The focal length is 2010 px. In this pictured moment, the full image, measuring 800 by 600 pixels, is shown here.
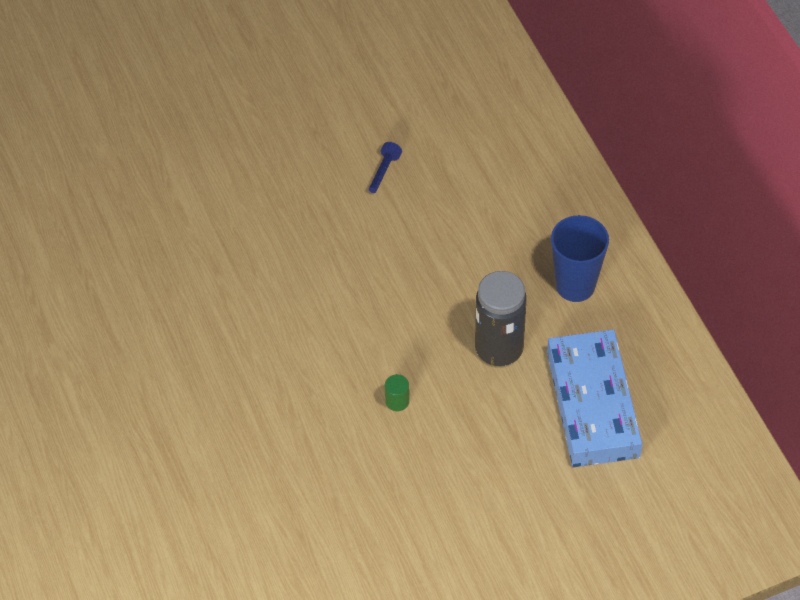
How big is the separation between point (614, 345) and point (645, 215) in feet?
3.143

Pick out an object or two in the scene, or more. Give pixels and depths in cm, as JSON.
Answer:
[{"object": "box", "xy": [594, 398], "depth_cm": 257.1}, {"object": "bolt", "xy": [389, 155], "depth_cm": 281.7}]

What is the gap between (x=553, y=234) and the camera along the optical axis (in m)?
2.627

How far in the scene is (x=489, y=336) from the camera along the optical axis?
2.585 metres

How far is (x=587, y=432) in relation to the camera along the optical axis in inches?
100.16

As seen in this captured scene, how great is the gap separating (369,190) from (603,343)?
0.410m

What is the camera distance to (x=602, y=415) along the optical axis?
2557 mm

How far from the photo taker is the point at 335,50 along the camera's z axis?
9.682 feet

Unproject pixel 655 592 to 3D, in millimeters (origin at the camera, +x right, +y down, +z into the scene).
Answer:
(313, 358, 2462)

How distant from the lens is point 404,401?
8.515 feet

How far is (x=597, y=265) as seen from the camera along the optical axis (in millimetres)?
2625

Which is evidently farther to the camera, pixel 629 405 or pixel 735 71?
pixel 735 71

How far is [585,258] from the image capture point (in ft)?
8.860

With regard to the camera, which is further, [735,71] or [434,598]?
[735,71]

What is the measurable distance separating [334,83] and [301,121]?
8.3 cm

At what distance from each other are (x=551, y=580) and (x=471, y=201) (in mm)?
585

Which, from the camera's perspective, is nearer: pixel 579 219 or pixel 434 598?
pixel 434 598

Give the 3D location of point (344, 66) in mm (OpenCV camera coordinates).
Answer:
(-81, -340, 2934)
